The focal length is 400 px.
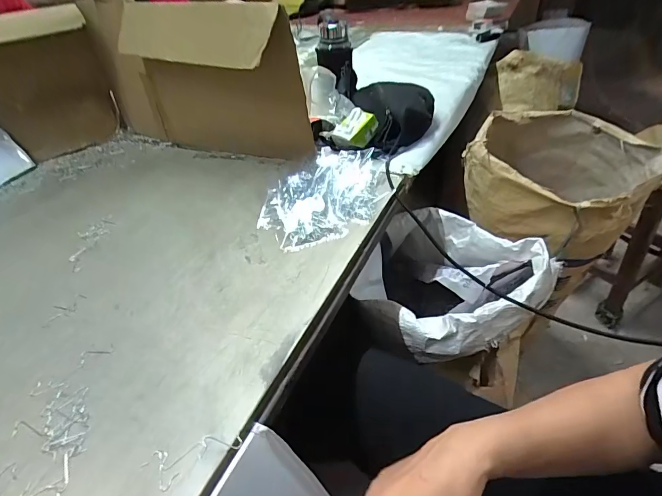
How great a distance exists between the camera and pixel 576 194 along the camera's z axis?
1044 mm

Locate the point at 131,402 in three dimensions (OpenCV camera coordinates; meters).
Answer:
(-0.190, 0.147, 0.379)

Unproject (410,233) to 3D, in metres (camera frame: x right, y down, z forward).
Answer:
(0.158, -0.029, 0.790)

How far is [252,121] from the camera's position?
71.5cm

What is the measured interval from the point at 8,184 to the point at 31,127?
6.29 inches

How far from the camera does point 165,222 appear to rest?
0.612m

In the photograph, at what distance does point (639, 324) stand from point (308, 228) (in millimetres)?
1438

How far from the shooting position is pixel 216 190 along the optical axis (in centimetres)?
67.5

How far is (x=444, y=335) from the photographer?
572 millimetres

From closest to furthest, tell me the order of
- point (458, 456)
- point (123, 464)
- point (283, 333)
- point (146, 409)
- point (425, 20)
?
point (458, 456)
point (123, 464)
point (146, 409)
point (283, 333)
point (425, 20)

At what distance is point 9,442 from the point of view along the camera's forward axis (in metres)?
0.359

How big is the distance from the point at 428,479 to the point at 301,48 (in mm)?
1238

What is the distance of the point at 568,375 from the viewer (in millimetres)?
1173

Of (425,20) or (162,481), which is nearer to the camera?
(162,481)

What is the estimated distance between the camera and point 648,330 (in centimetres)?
138.4

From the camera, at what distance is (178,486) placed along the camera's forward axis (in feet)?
1.035

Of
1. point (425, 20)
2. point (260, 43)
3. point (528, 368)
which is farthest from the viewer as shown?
point (425, 20)

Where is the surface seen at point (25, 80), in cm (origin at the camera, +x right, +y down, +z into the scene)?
(-60.7, -33.3, 79.0)

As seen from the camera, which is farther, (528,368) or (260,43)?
(528,368)

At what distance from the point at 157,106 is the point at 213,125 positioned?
143 mm

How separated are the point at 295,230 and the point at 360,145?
0.890 feet

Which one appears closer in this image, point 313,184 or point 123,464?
point 123,464

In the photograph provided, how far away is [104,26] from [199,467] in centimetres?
85.6
